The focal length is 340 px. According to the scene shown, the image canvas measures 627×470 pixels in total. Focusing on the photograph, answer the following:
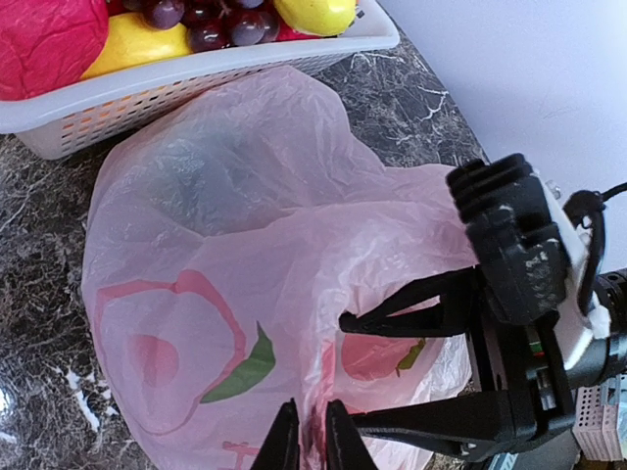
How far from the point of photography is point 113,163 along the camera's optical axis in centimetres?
16.8

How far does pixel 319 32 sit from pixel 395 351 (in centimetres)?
17.9

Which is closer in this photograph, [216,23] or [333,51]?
[216,23]

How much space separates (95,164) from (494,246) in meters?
0.23

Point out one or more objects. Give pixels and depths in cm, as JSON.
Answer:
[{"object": "white basket", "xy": [187, 88], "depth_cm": 17.8}, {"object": "red fruit", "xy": [45, 34], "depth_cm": 7.9}]

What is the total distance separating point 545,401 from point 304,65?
27.4cm

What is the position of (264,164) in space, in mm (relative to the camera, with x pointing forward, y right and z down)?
(197, -24, -42)

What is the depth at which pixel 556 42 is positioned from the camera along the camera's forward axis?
0.42 metres

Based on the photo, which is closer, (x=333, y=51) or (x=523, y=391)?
(x=523, y=391)

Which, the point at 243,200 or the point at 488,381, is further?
the point at 243,200

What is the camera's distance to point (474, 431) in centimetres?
9.9

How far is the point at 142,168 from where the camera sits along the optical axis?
0.16 metres

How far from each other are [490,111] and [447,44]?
0.538 ft

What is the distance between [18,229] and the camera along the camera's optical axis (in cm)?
15.5

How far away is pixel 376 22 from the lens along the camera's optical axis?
0.899 ft

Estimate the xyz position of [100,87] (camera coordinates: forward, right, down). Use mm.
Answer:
(109, -82, -60)

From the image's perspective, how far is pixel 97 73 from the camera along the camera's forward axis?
0.413ft

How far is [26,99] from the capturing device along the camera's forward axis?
0.298 feet
